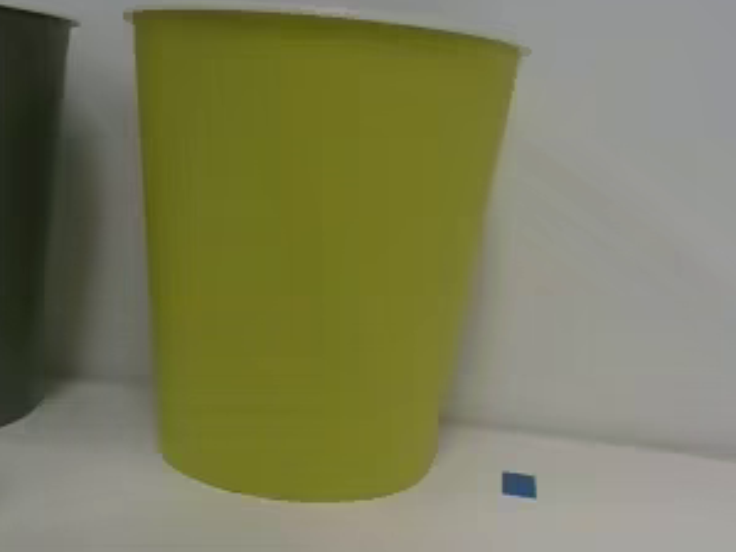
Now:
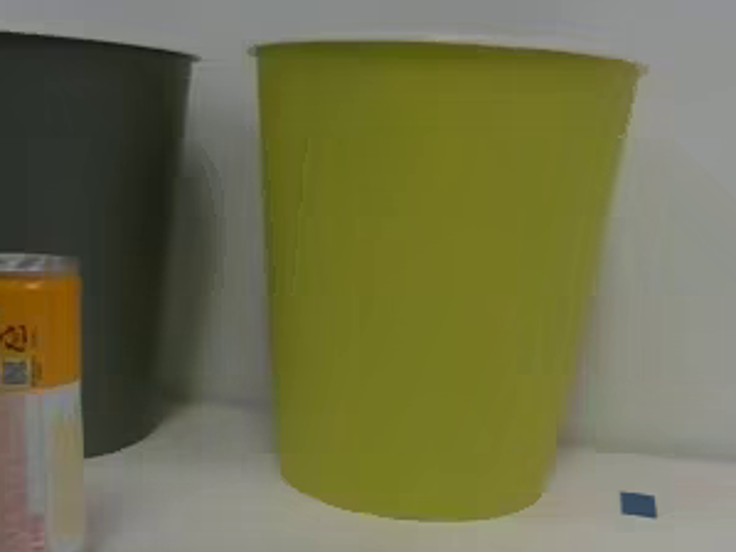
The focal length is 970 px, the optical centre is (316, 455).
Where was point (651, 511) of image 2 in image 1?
[531, 491]
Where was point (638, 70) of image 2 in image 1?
[519, 52]
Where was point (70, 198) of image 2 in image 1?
out of view
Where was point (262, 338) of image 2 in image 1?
[146, 314]
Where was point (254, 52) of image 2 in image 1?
[131, 18]
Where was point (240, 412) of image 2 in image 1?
[124, 390]
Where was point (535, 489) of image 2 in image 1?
[417, 470]
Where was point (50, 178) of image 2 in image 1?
out of view
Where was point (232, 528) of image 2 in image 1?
[107, 510]
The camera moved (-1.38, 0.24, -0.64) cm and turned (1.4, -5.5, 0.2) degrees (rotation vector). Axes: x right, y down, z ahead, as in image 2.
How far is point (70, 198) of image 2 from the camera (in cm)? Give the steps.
Same point in image 1: out of view, so can't triangulate
Depth ≈ 50.5 cm
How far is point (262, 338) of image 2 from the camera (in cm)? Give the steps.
Same point in image 1: (146, 314)
Lens distortion: small
With the camera's turn undone = (146, 314) rotated by (-1.4, 5.5, -0.2) degrees = (241, 340)
Shift in x = 241 - 262 = -21 px
Pixels from centre = 241 - 316 = -75 px
Depth = (focal length × move right - pixels from centre × move ahead) / shift = (970 × (-1.38) - (-75) × (-0.64)) / (-21) = (-1338.6 - 48) / (-21) = -1386.6 / (-21) = 66.0 cm
